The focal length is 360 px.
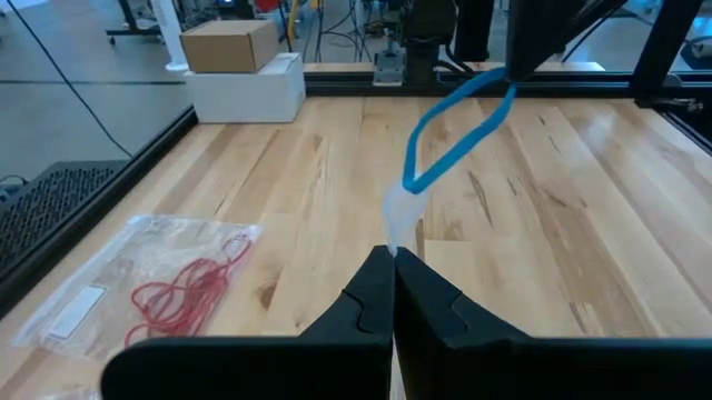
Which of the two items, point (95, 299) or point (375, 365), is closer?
point (375, 365)

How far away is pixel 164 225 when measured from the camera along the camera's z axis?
391 mm

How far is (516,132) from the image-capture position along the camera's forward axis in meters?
0.515

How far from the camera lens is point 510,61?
158mm

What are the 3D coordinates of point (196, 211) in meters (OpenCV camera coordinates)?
(-0.185, 0.009, 0.408)

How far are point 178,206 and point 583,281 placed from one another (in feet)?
1.388

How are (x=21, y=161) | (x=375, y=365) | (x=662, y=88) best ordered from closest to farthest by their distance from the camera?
1. (x=375, y=365)
2. (x=662, y=88)
3. (x=21, y=161)

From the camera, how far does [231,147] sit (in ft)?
1.707

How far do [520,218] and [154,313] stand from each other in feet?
1.174

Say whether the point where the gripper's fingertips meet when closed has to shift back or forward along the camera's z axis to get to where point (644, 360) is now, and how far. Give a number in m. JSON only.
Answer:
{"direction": "back", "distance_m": 0.074}

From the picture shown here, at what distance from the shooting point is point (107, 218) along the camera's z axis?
0.406 m

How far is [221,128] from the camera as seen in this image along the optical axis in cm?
56.9

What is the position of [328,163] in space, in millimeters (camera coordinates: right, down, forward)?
(-40, -52, 475)

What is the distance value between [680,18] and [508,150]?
325 millimetres

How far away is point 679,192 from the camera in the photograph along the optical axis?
0.397 m

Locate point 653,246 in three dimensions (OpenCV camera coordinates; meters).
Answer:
(0.279, 0.040, 0.337)

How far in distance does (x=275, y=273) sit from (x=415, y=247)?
135 mm

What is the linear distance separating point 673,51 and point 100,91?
138.04 inches

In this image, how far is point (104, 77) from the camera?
303.7cm

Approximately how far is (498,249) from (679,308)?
14.1cm

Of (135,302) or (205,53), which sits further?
(205,53)

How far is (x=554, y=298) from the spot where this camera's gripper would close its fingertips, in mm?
250

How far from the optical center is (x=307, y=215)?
0.397m

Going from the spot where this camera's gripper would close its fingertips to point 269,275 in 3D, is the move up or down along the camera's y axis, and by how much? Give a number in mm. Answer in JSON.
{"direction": "down", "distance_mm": 47}

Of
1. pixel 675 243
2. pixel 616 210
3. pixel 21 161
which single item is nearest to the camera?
pixel 675 243

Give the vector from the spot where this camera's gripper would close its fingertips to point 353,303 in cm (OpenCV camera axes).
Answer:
(-1.1, 0.0, -4.0)

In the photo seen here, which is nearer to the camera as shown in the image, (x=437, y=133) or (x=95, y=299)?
(x=95, y=299)
